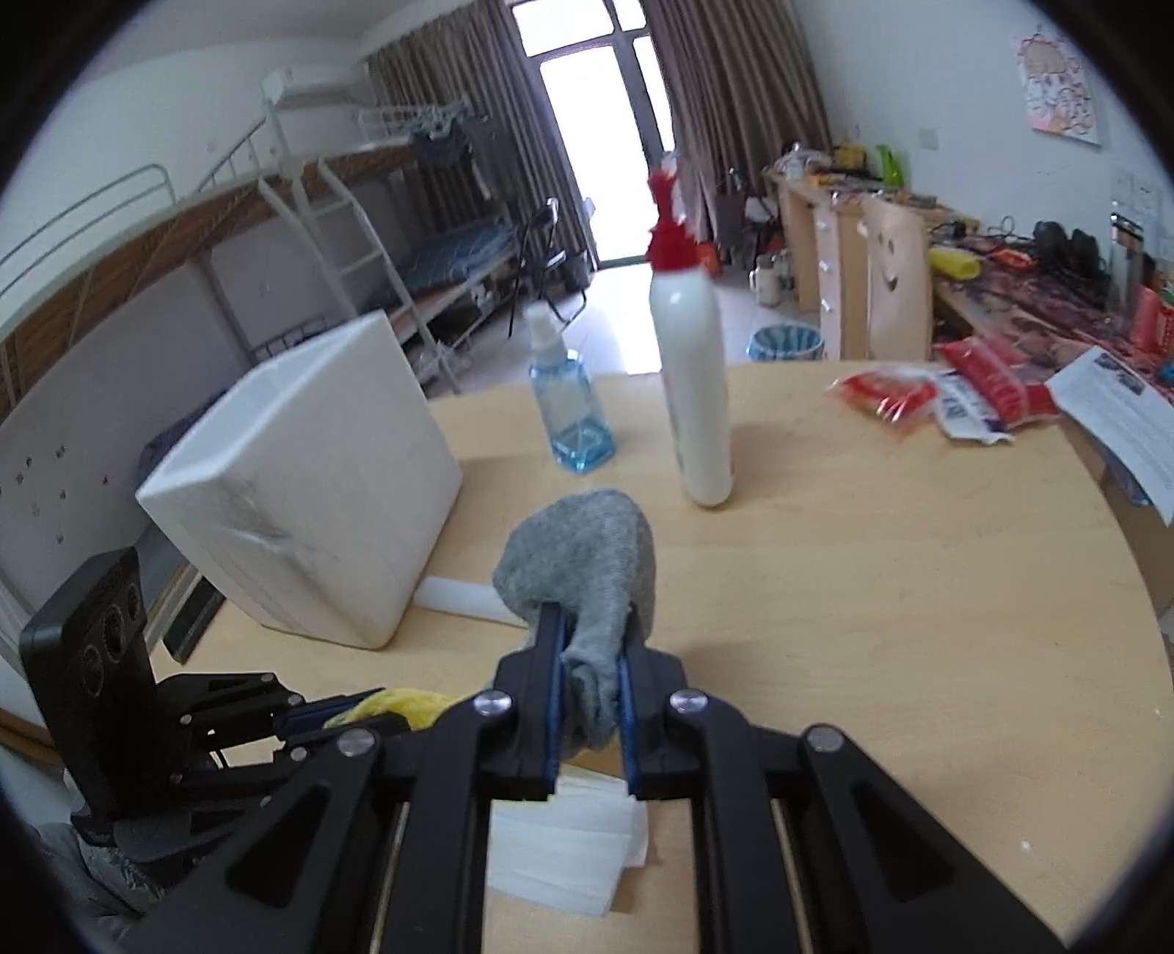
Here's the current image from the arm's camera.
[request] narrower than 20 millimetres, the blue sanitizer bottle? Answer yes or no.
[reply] no
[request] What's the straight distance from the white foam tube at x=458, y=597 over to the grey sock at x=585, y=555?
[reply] It's about 182 millimetres.
